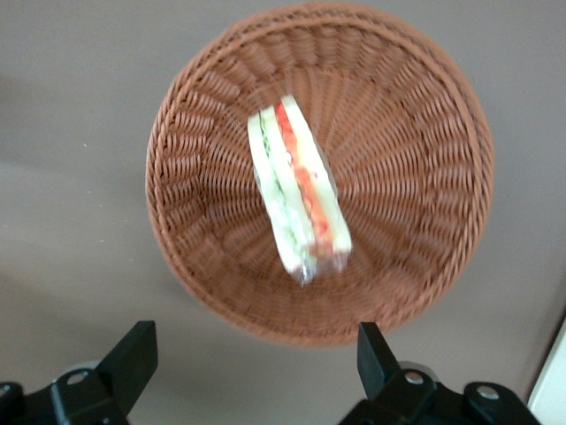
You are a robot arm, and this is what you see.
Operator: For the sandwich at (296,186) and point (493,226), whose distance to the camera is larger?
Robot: It's point (493,226).
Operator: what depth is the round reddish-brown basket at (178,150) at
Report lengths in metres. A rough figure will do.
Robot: The depth is 0.30 metres.
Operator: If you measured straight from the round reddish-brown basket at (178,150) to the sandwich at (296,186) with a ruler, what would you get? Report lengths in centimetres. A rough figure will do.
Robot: Estimated: 12 centimetres.
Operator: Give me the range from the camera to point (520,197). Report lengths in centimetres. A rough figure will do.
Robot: It's about 34 centimetres away.
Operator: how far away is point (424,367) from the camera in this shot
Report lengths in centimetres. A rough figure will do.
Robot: 39 centimetres or so.
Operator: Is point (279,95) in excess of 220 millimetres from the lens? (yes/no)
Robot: Yes.
